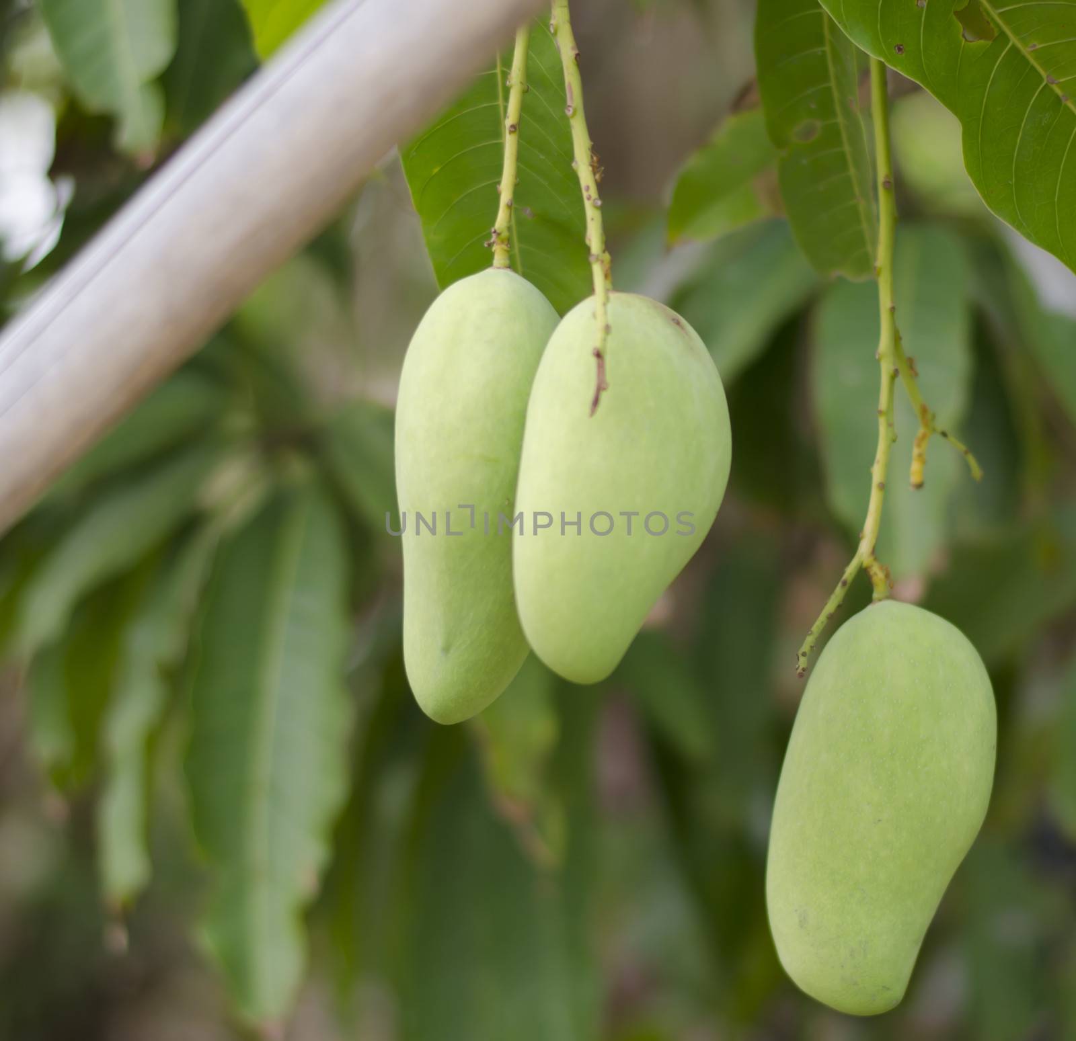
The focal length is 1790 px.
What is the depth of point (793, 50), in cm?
61.9
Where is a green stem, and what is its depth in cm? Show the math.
Pixel: (887, 372)
Opposite edges: (801, 673), (882, 62)
Size in the image = √((882 − 801)² + (673 − 62)²) = 616 px
True size ≈ 19.2 cm
Depth = focal length × true size ÷ size in the image = 1790 × 19.2 ÷ 616 = 55.8 cm
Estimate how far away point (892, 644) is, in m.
0.530
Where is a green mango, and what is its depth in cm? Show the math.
Pixel: (464, 485)
Opposite edges: (448, 720), (480, 272)
Size in the image = √((480 − 448)² + (720 − 272)²) = 449 px
True size ≈ 12.8 cm
Depth = focal length × true size ÷ size in the image = 1790 × 12.8 ÷ 449 = 51.0 cm
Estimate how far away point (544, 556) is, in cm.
47.4
